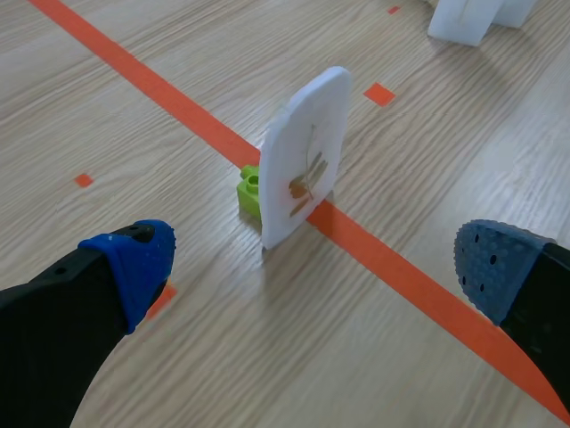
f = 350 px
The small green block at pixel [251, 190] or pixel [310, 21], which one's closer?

the small green block at pixel [251, 190]

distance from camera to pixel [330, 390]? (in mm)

164 millimeters

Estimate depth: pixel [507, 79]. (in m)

0.273 meters

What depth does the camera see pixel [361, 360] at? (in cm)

17.1 centimeters

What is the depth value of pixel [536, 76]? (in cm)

27.7 centimeters

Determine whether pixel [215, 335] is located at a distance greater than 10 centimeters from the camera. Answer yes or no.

yes

